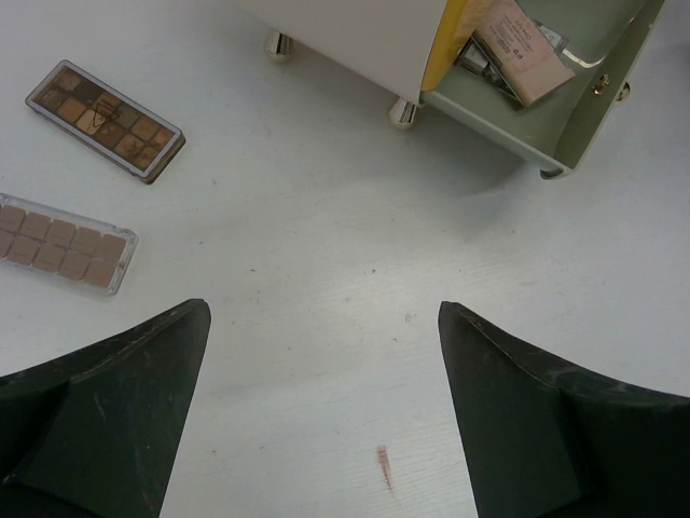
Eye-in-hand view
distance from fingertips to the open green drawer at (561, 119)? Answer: The gap is 309 mm.
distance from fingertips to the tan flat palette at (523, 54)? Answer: The gap is 298 mm.
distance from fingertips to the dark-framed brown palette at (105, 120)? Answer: The gap is 307 mm.
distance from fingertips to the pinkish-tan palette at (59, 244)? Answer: The gap is 271 mm.
